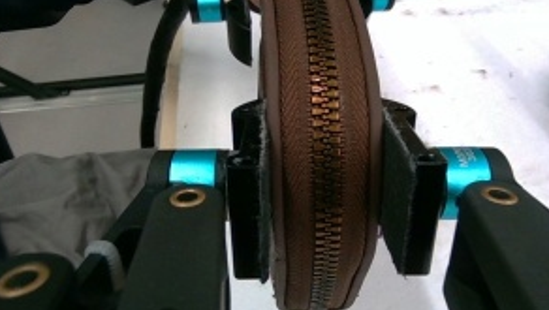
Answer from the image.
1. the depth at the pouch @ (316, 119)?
It's 0.089 metres away.
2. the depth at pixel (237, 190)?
It's 0.079 metres away.
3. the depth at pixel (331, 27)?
It's 0.095 metres away.
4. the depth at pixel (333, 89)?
It's 0.090 metres away.
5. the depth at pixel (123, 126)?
It's 1.496 metres away.
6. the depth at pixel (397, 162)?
It's 0.084 metres away.
